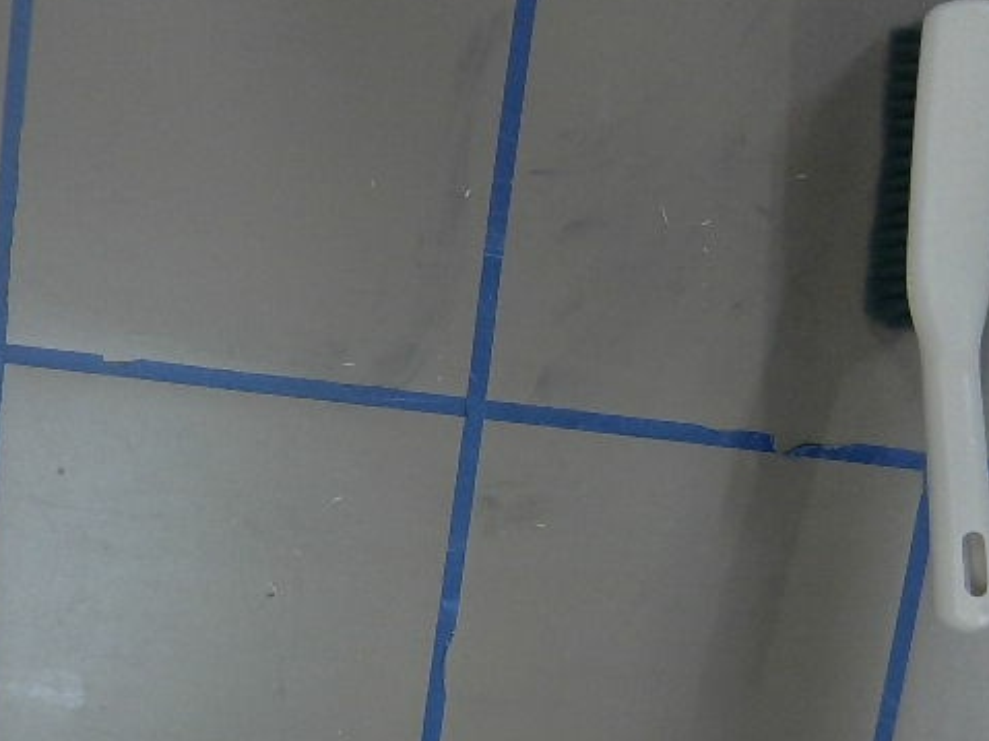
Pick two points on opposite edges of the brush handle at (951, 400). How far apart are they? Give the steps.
Actual span: about 27.0 cm
Edges: (946, 621), (962, 0)
Span in the image = sqrt((962 - 946)^2 + (621 - 0)^2) = 621 px
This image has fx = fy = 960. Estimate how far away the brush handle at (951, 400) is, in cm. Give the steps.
Distance from the camera = focal length * actual span / span in the image = 960 * 27.0 / 621 = 41.7 cm
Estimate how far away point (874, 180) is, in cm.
47.3
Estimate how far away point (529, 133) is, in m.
0.47
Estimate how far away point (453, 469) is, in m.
0.49
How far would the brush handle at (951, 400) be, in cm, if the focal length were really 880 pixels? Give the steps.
Distance from the camera = focal length * actual span / span in the image = 880 * 27.0 / 621 = 38.3 cm
